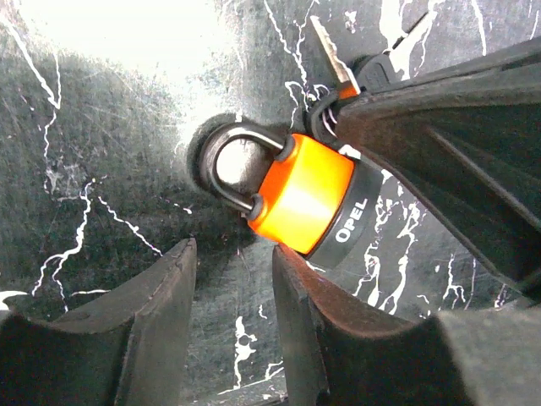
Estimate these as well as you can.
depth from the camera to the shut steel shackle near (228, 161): 5.6 inches
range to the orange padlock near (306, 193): 5.4 inches
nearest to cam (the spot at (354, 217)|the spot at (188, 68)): the spot at (188, 68)
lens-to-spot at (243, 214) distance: 6.0 inches
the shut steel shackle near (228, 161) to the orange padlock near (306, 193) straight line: 1.3 inches
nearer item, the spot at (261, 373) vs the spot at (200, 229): the spot at (200, 229)
